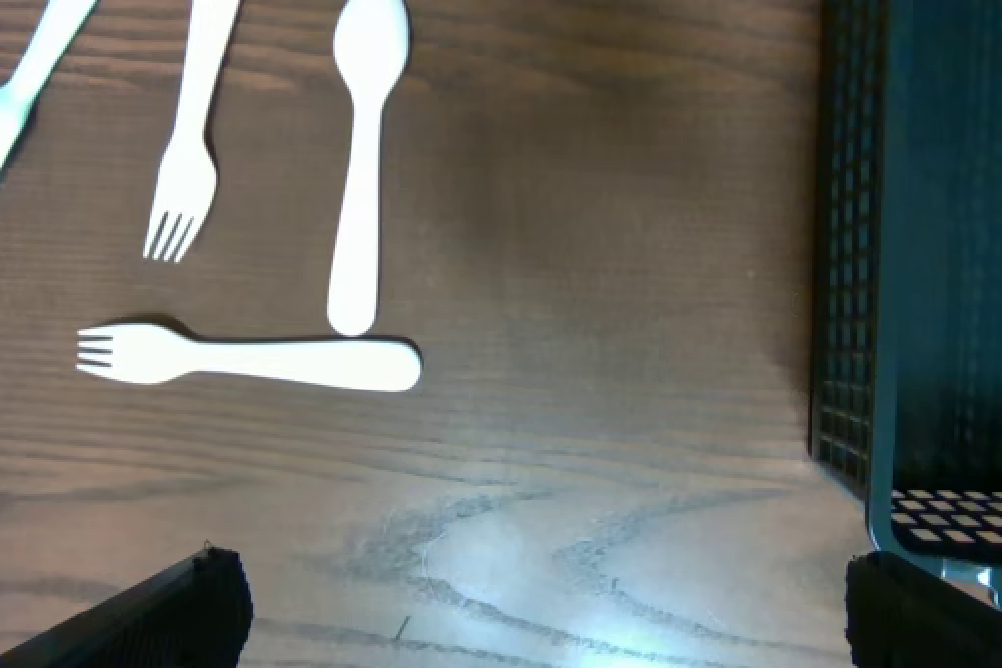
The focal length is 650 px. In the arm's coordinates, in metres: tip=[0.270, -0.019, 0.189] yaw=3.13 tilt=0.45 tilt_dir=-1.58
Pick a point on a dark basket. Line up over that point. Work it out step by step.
Dark basket: at (989, 389)
Where the gripper would land: (533, 430)
Gap right in the image ≈ 0.209 m
Gap up in the image ≈ 0.021 m
Image right, in the arm's axes = (cos(yaw), sin(yaw)) = (cos(3.13), sin(3.13)) = (-1.000, 0.012)
Image up, in the arm's axes = (-sin(yaw), cos(yaw)) = (-0.012, -1.000)
Move = gap right × image right + gap up × image up = 0.209 × (-1.000, 0.012) + 0.021 × (-0.012, -1.000) = (-0.209, -0.018) m
Target = tip + move = (0.270, -0.019) + (-0.209, -0.018) = (0.061, -0.037) m
Distance to move = √((-0.209)² + (-0.018)²) = 0.210 m
Lined up already (within 0.02 m)? 0.210 ≥ 0.02, so no
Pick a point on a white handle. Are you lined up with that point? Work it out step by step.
White handle: at (371, 365)
Where the gripper would land: (533, 430)
Gap right in the image ≈ -0.074 m
Gap up in the image ≈ 0.028 m
Image right, in the arm's axes = (cos(yaw), sin(yaw)) = (cos(3.13), sin(3.13)) = (-1.000, 0.012)
Image up, in the arm's axes = (-sin(yaw), cos(yaw)) = (-0.012, -1.000)
Move = gap right × image right + gap up × image up = -0.074 × (-1.000, 0.012) + 0.028 × (-0.012, -1.000) = (0.074, -0.029) m
Target = tip + move = (0.270, -0.019) + (0.074, -0.029) = (0.344, -0.048) m
Distance to move = √(0.074² + (-0.029)²) = 0.079 m
Lined up (within 0.02 m)? 0.079 ≥ 0.02, so no
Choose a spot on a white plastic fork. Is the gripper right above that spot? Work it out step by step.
White plastic fork: at (187, 169)
Where the gripper would land: (533, 430)
Gap right in the image ≈ -0.159 m
Gap up in the image ≈ 0.117 m
Image right, in the arm's axes = (cos(yaw), sin(yaw)) = (cos(3.13), sin(3.13)) = (-1.000, 0.012)
Image up, in the arm's axes = (-sin(yaw), cos(yaw)) = (-0.012, -1.000)
Move = gap right × image right + gap up × image up = -0.159 × (-1.000, 0.012) + 0.117 × (-0.012, -1.000) = (0.158, -0.119) m
Target = tip + move = (0.270, -0.019) + (0.158, -0.119) = (0.428, -0.138) m
Distance to move = √(0.158² + (-0.119)²) = 0.198 m
Lined up (within 0.02 m)? 0.198 ≥ 0.02, so no
